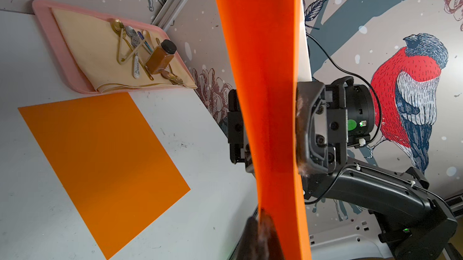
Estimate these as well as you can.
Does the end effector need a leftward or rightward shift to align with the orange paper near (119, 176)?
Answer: Left.
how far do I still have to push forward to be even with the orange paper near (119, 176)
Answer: About 26 centimeters.
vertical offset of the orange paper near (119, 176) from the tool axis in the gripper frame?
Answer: 23 centimeters down.
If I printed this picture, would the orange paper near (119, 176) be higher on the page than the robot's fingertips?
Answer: Yes.
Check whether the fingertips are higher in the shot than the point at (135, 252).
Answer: Yes.
